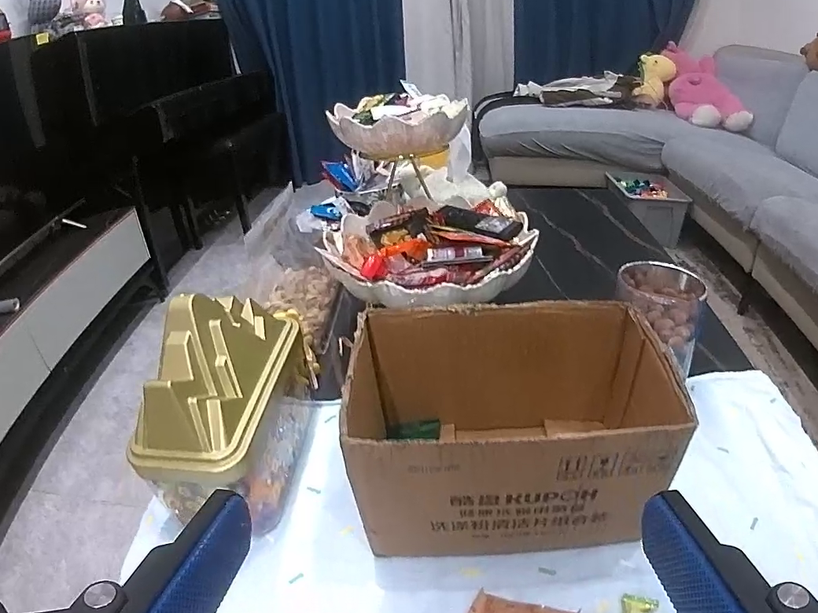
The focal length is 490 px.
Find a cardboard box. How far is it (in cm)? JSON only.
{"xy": [562, 406], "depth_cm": 46.0}
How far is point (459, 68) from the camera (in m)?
2.211
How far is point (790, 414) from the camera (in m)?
0.466
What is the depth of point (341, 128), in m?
0.559
